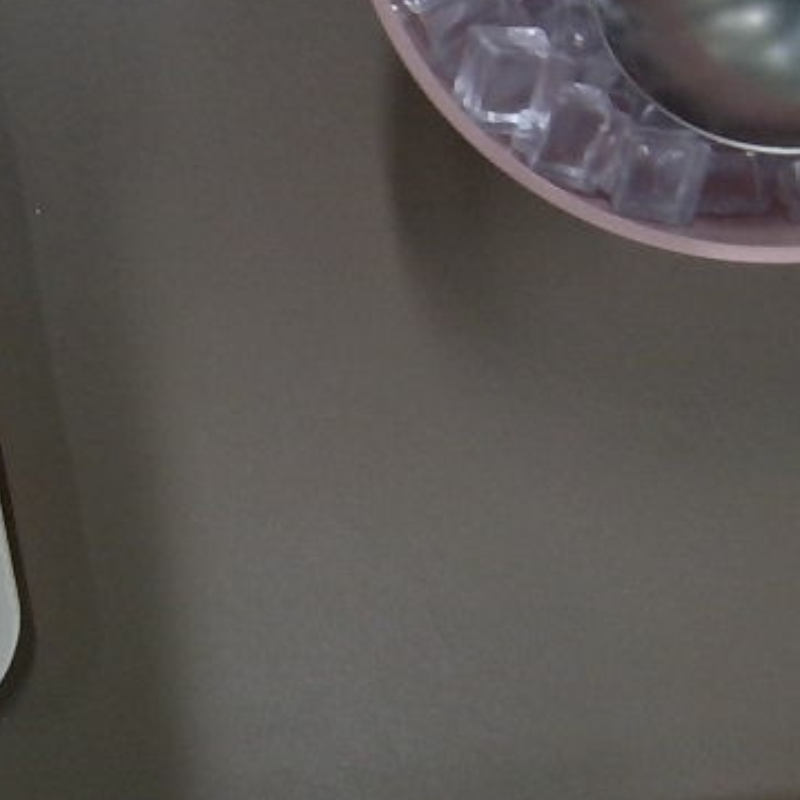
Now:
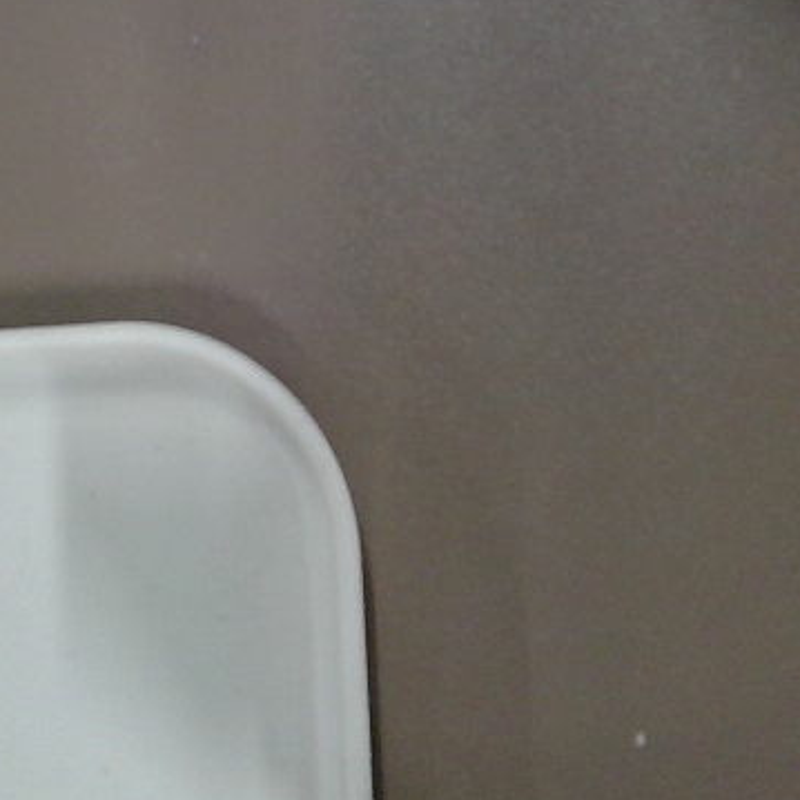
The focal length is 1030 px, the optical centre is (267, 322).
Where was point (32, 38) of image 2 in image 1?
out of view
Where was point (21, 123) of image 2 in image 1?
out of view
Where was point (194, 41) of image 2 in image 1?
out of view
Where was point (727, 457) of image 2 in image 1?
[57, 81]
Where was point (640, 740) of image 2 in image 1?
[39, 212]
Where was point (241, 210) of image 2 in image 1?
out of view
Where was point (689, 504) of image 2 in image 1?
[45, 104]
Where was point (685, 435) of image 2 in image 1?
[39, 74]
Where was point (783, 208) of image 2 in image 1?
out of view
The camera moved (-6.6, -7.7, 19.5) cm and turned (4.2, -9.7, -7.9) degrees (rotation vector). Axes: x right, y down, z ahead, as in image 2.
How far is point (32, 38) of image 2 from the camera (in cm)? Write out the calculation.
Match in image 1: out of view, so can't triangulate
Depth: about 17.5 cm
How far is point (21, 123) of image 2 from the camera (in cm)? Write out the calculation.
Match in image 1: out of view, so can't triangulate
Depth: about 17.5 cm
